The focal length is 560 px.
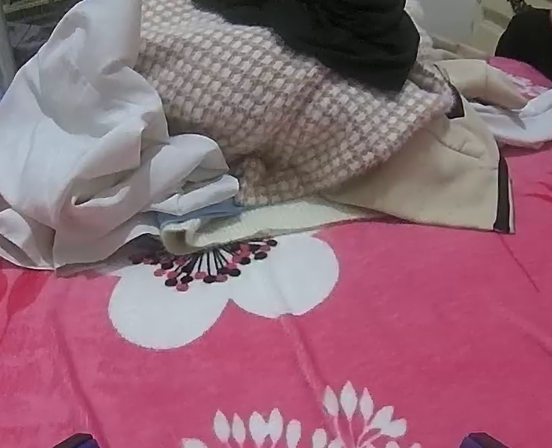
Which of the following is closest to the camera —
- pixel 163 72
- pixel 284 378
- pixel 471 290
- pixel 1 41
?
pixel 284 378

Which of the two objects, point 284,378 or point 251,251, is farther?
point 251,251

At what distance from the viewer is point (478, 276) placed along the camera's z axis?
42.0 cm

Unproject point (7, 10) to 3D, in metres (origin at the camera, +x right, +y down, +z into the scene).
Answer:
(-0.953, -0.801, 1.753)

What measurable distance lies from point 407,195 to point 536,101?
13.05 inches

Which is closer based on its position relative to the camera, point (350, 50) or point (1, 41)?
point (350, 50)

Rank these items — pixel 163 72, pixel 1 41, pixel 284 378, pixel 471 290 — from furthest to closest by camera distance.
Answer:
pixel 1 41
pixel 163 72
pixel 471 290
pixel 284 378

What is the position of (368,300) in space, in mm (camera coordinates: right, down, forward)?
(68, 55, 403)

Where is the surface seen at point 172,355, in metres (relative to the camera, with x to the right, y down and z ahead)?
(-0.070, 0.087, 0.363)

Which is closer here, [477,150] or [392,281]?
[392,281]

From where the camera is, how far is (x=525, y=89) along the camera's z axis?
0.736m

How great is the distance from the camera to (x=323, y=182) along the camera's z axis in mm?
494

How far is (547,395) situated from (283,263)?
223 mm

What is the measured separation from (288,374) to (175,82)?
269 mm

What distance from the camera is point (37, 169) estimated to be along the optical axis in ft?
1.475

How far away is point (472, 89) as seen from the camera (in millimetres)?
580

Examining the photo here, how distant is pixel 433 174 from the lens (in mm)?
492

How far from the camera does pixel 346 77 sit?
1.530 ft

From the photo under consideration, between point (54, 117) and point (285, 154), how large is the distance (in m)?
0.219

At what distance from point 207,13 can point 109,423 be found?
1.254 ft

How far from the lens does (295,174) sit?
1.661 ft

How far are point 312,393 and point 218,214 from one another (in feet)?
0.640

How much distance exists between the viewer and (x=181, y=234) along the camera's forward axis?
17.89 inches
